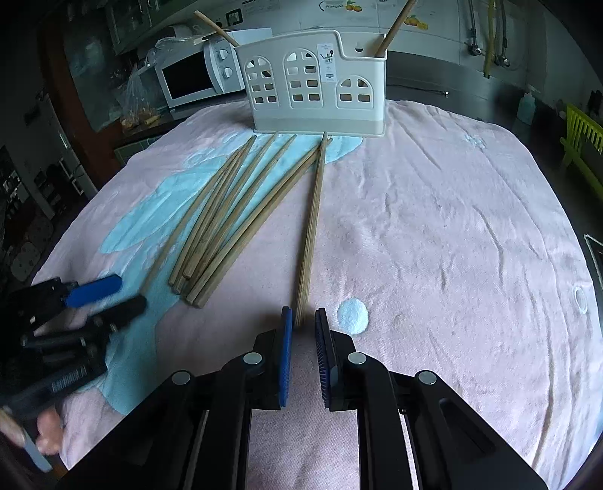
farther one between pixel (331, 414) and pixel (352, 179): Pixel (352, 179).
pixel (172, 216) camera distance: 8.4 inches.
spatial distance pixel (130, 189) to pixel (322, 232): 12.5 inches.
relative depth pixel (322, 232) wrt pixel (405, 369): 2.5 inches.
camera-to-pixel (200, 95) distance: 26.9 inches.
pixel (130, 189) range from camera: 11.1 inches.
